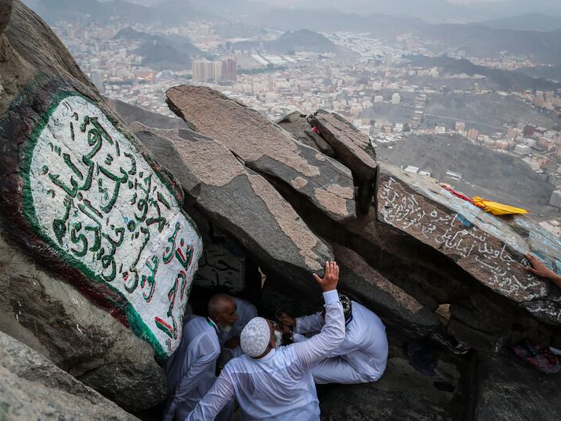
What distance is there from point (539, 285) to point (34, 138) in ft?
12.1

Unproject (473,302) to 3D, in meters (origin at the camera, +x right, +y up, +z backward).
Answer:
(1.70, -0.81, -3.56)

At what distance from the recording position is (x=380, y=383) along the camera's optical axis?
343 centimetres

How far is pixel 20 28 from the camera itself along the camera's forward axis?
2.41 m

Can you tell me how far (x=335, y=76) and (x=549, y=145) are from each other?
29.9m

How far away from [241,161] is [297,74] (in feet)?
153

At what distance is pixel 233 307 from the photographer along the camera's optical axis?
3.13 m

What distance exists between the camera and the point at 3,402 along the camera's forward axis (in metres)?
1.26

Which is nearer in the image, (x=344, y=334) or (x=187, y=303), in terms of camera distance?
(x=344, y=334)

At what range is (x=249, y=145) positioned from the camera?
383cm

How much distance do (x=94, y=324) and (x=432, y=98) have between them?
3895cm

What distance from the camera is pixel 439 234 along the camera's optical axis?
11.1 ft

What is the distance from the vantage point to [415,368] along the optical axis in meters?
3.66

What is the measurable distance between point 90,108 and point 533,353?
3964 millimetres

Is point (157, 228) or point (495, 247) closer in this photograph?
point (157, 228)

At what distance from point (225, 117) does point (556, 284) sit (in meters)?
3.26

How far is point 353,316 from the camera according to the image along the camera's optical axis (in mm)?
3222

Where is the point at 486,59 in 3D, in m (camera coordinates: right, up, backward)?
(27.66, 20.30, -54.26)

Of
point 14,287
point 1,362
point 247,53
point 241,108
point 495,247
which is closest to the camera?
point 1,362

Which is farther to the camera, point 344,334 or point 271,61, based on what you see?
point 271,61

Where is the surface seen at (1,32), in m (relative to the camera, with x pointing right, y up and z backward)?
(-1.38, 0.88, -1.93)

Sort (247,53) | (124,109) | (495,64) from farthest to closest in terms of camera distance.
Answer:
(247,53)
(495,64)
(124,109)

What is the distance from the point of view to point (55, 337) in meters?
2.17
